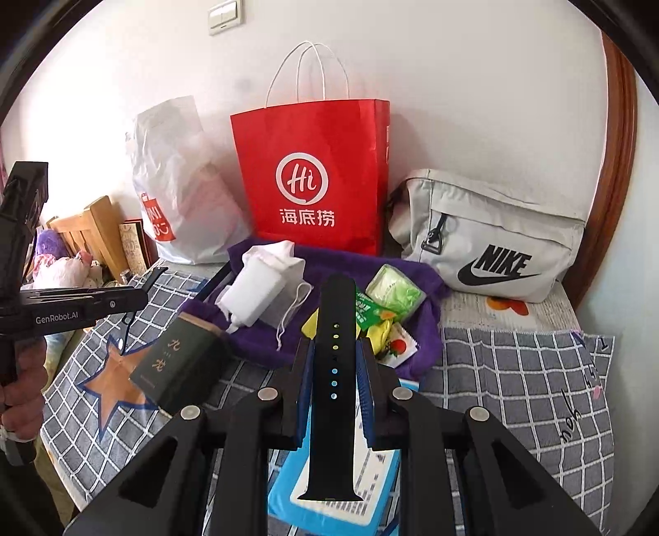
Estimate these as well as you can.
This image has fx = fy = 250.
> closer one? point [328, 328] / the dark green rectangular box located at [177, 363]
Point [328, 328]
> distance camera point [437, 311]
~12.5 inches
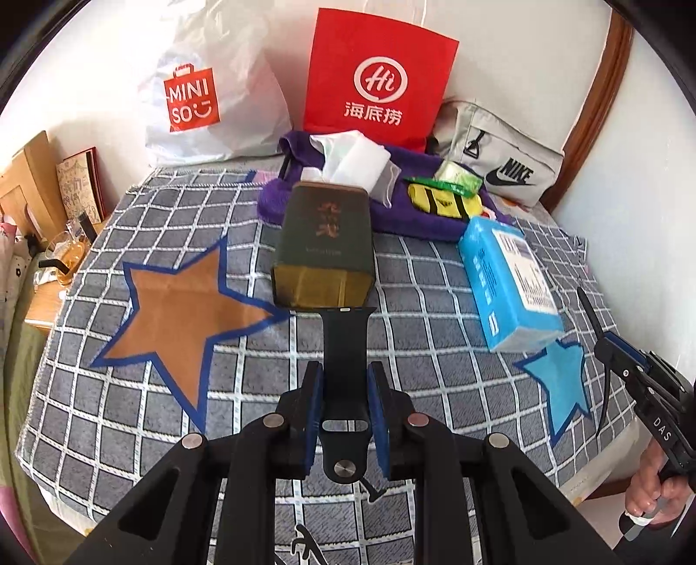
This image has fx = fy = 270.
> closer one? the metal pin located at [346, 348] / point [476, 167]
The metal pin located at [346, 348]
> distance camera the dark green tin box located at [324, 248]
~7.9 inches
